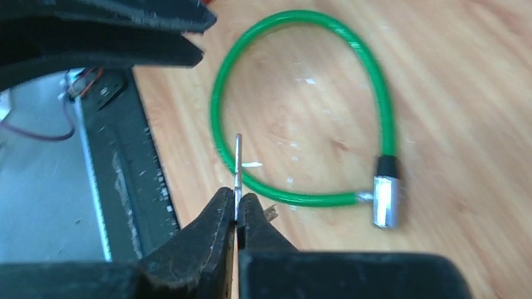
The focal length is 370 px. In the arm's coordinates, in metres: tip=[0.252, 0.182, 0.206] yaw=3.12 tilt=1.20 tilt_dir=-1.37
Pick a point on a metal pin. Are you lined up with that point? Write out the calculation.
Metal pin: pixel (236, 202)
Spot straight below the gripper: (364, 225)
Offset right in the picture ≈ 0.010 m (measured parallel to the ground, though from here the point appears left of the landing spot)
Offset up in the picture ≈ -0.005 m (measured parallel to the ground, though from here the point appears above the landing spot)
Picture right, in the arm's axes = (cos(yaw), sin(yaw)) = (cos(3.12), sin(3.12)) = (-1.000, 0.022)
Picture up, in the arm's axes = (-sin(yaw), cos(yaw)) = (-0.022, -1.000)
Move = offset right × picture right + offset up × picture up = 0.010 × (-1.000, 0.022) + (-0.005) × (-0.022, -1.000) = (-0.010, 0.005) m
New position = tip + move = (0.252, 0.182) + (-0.010, 0.005) = (0.242, 0.187) m
Length of the move = √((-0.010)² + 0.005²) = 0.011 m
Lined up (within 0.02 m)? 0.011 < 0.02, so yes
